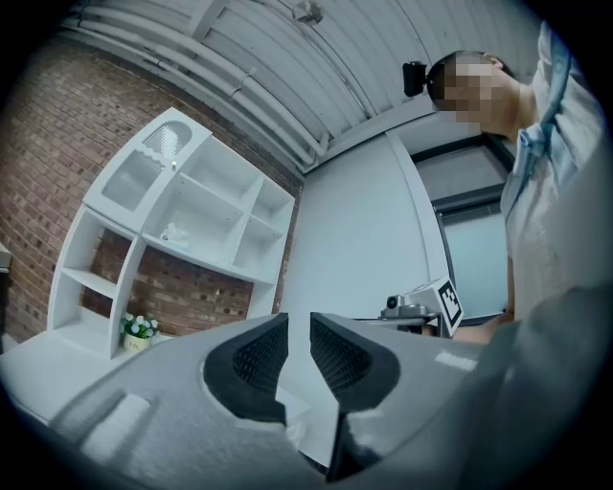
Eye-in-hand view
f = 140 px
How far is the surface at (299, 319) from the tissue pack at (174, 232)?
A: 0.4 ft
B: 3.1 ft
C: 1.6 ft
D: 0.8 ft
B: 3.1 ft

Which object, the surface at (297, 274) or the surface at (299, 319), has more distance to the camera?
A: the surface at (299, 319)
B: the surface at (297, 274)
B: the surface at (297, 274)

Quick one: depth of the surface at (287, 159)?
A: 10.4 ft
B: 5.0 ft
B: 5.0 ft

